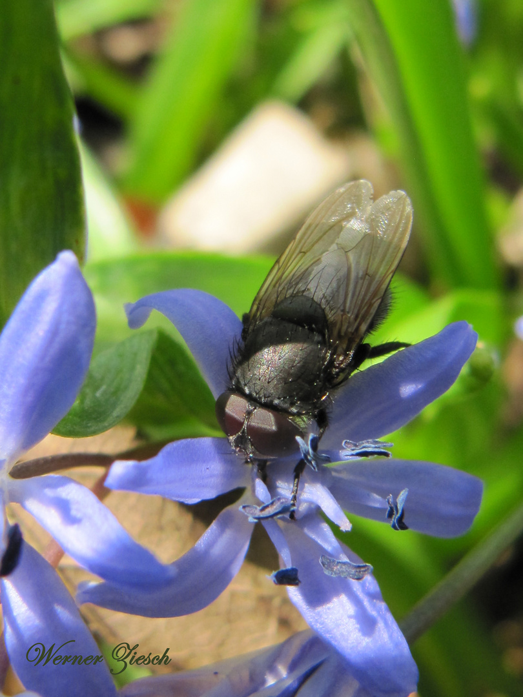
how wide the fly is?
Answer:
I'd put it at 0.2 in.
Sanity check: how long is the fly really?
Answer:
Roughly 0.4 in.
